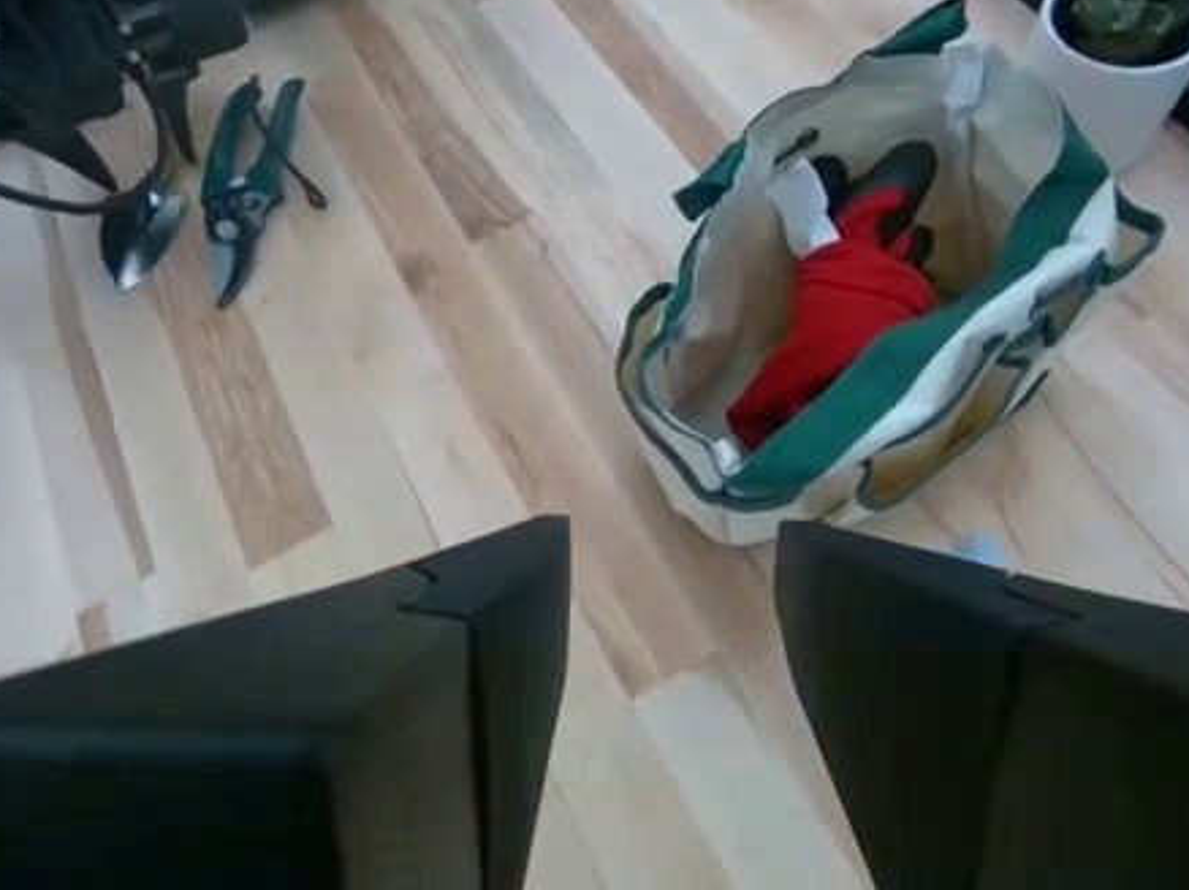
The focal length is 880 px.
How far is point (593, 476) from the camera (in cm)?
42.7
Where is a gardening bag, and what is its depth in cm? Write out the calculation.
Pixel: (1046, 237)
Edge pixels: (736, 145), (978, 437)
Size in the image = √((978 − 736)² + (437 − 145)²) = 379 px
Actual size ≈ 14.1 cm
Depth = focal length × actual size ÷ size in the image = 880 × 14.1 ÷ 379 = 32.7 cm
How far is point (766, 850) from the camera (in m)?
0.344
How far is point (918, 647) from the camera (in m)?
0.074
